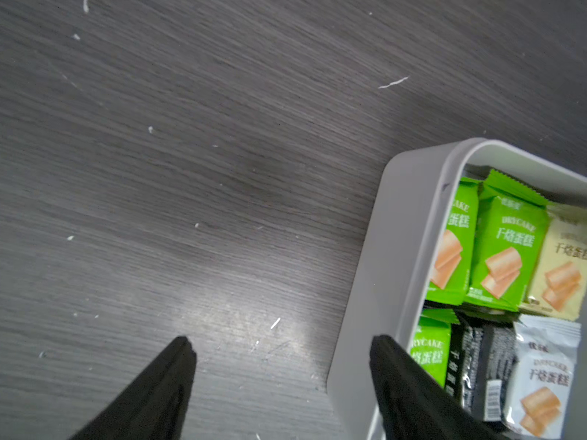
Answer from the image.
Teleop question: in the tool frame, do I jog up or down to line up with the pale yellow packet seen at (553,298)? down
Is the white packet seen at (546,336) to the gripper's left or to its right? right
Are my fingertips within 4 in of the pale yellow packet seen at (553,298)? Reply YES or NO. NO
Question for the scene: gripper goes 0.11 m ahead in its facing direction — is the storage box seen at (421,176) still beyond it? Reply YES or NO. NO
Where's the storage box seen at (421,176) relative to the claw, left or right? right
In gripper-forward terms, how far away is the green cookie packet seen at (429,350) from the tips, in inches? 1.3 in
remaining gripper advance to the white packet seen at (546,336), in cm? 5.4 cm
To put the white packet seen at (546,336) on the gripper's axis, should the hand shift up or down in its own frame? down
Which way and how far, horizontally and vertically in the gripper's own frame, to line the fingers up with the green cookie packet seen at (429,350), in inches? 3.6 in to the right, 1.8 in down
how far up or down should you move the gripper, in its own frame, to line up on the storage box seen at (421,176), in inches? 1.8 in up
